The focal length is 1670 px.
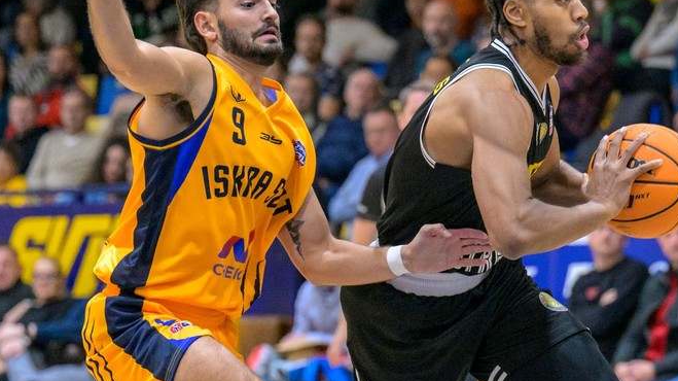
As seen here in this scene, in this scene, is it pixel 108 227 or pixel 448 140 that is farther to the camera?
pixel 108 227

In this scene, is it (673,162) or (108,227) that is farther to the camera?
(108,227)

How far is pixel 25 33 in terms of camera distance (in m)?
14.1

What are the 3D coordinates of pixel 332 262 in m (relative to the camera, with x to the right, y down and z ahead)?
(-0.02, 0.20, 4.60)

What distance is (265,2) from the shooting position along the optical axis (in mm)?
4538

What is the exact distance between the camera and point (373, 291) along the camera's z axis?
183 inches

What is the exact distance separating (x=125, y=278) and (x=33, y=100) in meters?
9.22

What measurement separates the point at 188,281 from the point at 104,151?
7.51 metres

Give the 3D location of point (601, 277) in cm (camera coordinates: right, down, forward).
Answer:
(136, 45, 861)

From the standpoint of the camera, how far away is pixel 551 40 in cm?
437

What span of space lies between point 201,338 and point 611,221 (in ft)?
3.78

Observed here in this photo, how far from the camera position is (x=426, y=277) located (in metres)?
4.57

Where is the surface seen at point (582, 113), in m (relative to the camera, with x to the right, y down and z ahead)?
(1.48, -0.47, 10.07)

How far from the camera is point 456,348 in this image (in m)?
4.54

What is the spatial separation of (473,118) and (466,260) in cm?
41

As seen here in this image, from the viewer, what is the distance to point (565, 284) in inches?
363

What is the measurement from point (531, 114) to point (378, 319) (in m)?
0.74

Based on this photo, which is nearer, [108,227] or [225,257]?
[225,257]

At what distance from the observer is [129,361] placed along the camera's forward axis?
4.33 metres

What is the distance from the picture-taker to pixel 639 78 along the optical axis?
10326 millimetres

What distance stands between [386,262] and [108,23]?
3.38 ft
